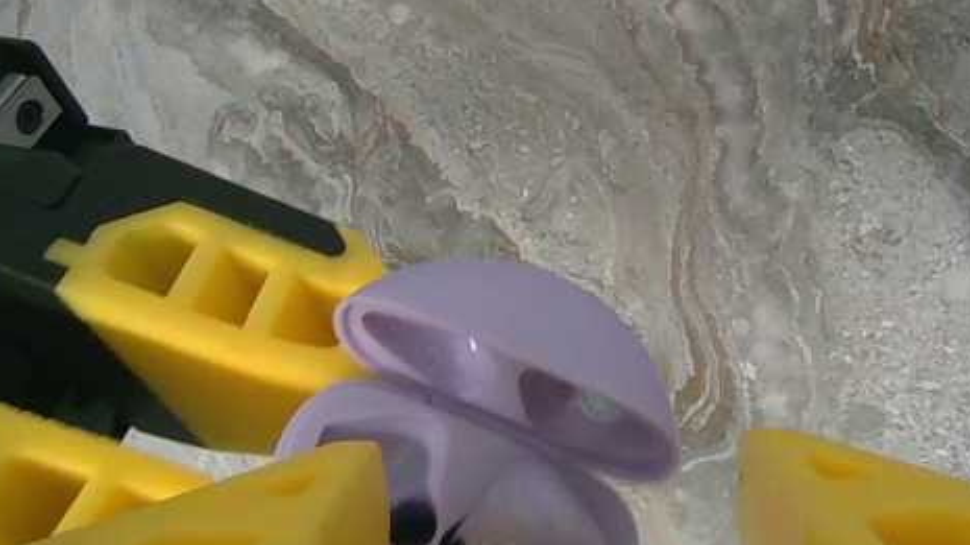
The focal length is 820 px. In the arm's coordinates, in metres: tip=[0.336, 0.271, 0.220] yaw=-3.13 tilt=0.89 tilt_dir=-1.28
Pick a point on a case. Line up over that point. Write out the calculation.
Case: at (510, 500)
Where the gripper would land: (587, 475)
Error right in the image ≈ -0.008 m
Error up in the image ≈ -0.003 m
Image right, in the arm's axes = (cos(yaw), sin(yaw)) = (cos(-3.13), sin(-3.13)) = (-1.000, -0.012)
Image up, in the arm's axes = (-sin(yaw), cos(yaw)) = (0.012, -1.000)
Move = error right * image right + error up * image up = -0.008 * (-1.000, -0.012) + (-0.003) * (0.012, -1.000) = (0.008, 0.003) m
New position = tip + move = (0.336, 0.271) + (0.008, 0.003) = (0.344, 0.274) m
Distance to move = sqrt(0.008^2 + 0.003^2) = 0.009 m
Lined up before moving (within 0.02 m)? 0.009 < 0.02, so yes
